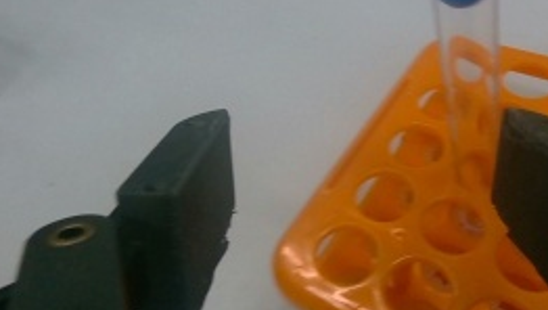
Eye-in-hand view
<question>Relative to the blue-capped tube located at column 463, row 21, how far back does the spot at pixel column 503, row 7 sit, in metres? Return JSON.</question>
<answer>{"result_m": 0.156}</answer>
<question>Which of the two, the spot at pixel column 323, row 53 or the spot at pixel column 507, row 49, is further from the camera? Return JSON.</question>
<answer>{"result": "spot at pixel column 323, row 53"}</answer>
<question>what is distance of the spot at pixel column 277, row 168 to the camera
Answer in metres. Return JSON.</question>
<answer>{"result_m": 0.219}</answer>
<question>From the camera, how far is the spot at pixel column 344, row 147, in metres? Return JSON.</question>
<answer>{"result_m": 0.217}</answer>
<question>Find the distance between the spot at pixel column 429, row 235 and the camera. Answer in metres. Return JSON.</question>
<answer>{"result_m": 0.128}</answer>
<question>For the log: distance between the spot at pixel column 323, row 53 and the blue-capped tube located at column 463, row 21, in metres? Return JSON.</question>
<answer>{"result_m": 0.170}</answer>
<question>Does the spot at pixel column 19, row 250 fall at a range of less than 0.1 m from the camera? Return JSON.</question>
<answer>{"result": false}</answer>
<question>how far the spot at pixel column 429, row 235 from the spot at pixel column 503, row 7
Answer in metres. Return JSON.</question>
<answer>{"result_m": 0.193}</answer>
